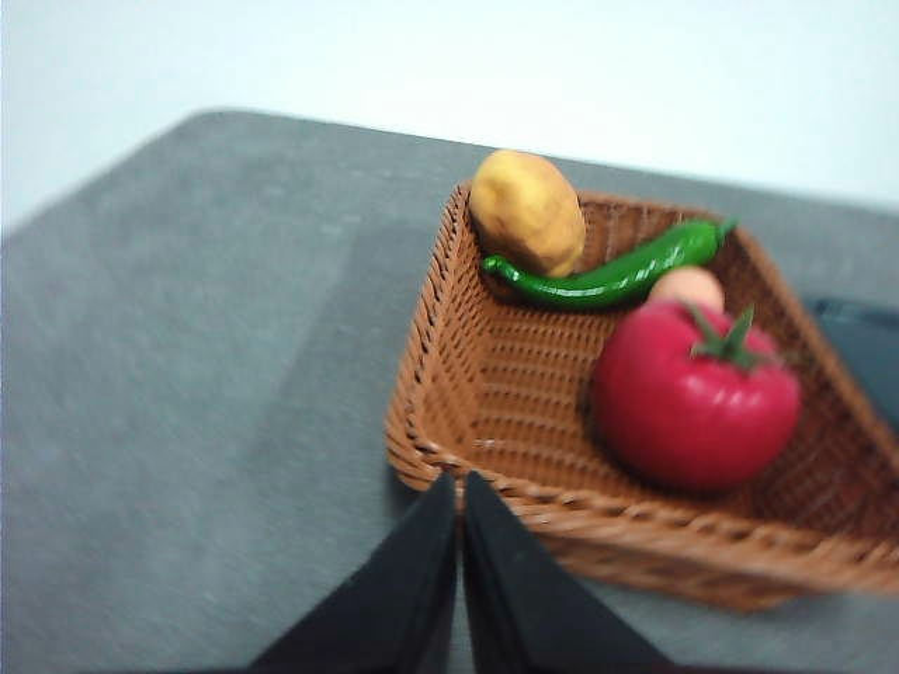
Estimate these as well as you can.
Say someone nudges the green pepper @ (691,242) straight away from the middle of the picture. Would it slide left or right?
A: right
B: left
A
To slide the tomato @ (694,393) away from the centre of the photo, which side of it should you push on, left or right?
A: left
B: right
A
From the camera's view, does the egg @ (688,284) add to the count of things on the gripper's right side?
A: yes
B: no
A
